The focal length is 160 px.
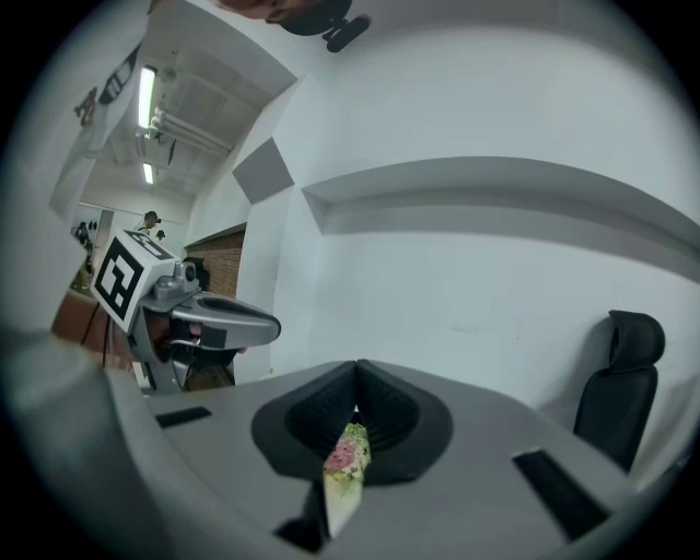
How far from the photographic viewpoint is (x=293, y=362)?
0.65 metres

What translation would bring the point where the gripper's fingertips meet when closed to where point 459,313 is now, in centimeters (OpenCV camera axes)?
(32.3, 5.7, 33.2)

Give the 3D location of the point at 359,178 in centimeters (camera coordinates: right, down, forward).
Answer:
(1.8, -33.1, 51.2)

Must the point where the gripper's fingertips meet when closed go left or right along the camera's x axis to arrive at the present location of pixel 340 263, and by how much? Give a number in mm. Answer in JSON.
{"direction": "left", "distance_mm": 48}

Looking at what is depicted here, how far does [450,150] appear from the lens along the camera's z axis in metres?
0.33

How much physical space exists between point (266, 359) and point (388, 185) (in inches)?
31.72

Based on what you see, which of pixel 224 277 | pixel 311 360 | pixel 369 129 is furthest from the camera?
pixel 224 277

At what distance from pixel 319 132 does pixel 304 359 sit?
104.8 centimetres

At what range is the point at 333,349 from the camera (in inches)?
25.54

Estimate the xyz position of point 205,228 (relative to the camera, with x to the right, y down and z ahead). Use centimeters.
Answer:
(-209.9, -68.5, 181.3)

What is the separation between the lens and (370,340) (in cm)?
57.2

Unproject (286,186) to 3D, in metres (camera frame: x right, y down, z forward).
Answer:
(-0.290, -0.384, 0.624)

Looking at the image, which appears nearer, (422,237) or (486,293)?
(486,293)

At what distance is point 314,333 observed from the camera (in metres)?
0.71

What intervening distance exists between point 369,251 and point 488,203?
442 millimetres

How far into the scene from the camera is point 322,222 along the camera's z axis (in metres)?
0.74

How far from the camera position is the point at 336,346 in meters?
0.64

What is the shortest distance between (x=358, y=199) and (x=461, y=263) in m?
0.47

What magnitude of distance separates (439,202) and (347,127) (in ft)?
1.53

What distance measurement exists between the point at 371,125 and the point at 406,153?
222mm

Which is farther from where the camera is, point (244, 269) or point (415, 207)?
point (244, 269)

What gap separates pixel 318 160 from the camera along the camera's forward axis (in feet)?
1.89

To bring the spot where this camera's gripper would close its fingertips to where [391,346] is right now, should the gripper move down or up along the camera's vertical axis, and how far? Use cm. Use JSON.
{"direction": "down", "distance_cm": 18.5}

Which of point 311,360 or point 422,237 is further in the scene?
point 311,360

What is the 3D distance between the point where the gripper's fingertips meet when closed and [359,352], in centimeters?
53.6

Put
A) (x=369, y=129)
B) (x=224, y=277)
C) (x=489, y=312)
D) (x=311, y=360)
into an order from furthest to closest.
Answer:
(x=224, y=277), (x=311, y=360), (x=369, y=129), (x=489, y=312)

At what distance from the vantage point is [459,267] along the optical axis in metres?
0.45
